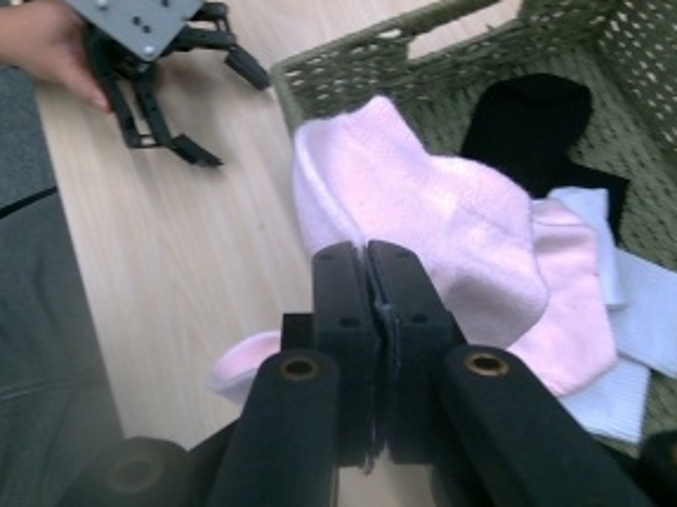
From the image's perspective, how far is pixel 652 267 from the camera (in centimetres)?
35.6

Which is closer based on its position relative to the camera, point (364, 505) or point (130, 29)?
point (130, 29)

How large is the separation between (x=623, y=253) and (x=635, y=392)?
93mm

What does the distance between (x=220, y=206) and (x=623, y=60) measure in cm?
32.9

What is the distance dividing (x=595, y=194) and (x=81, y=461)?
18.89 inches

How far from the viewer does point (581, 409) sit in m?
0.34

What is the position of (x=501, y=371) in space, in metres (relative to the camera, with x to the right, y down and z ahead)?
(0.022, 0.016, 0.072)

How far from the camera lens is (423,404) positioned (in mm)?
82

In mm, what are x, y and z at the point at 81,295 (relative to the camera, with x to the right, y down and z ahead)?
(-251, 41, 485)

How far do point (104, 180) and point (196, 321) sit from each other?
0.495 ft

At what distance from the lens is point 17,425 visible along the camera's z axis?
1.456 ft

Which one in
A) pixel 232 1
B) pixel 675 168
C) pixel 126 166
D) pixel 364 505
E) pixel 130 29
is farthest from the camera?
pixel 232 1

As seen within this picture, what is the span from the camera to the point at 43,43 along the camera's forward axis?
0.38m

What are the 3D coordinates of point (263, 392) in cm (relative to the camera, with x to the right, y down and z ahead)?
(-1.0, 1.8, 6.6)

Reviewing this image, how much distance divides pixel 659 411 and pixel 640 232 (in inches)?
4.82

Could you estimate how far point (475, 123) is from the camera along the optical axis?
39.7cm

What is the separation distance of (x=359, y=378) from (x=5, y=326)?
49.9cm

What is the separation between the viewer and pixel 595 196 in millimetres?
357

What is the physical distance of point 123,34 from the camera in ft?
1.01

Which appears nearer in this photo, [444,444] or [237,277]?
[444,444]

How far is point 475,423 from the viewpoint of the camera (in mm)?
63

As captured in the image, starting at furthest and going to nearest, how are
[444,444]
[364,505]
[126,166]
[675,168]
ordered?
[126,166]
[675,168]
[364,505]
[444,444]

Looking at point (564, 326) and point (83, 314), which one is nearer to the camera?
point (564, 326)
